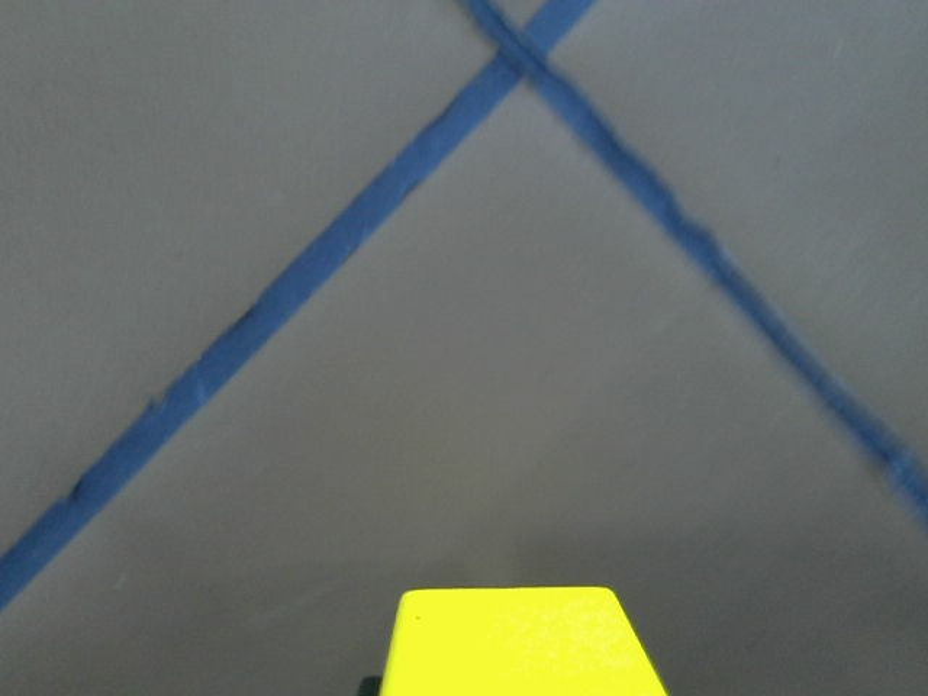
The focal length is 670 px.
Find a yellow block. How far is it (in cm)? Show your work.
Position in the image: (495, 641)
Edge pixels: (392, 641), (638, 641)
Size in pixels = 638 − 392 = 246 px
Real size ≈ 5.0 cm
Distance from the camera = focal length × real size / size in pixels = 670 × 5.0 / 246 = 13.6 cm
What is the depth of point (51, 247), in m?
0.174
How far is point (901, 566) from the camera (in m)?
0.204
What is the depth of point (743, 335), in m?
0.197
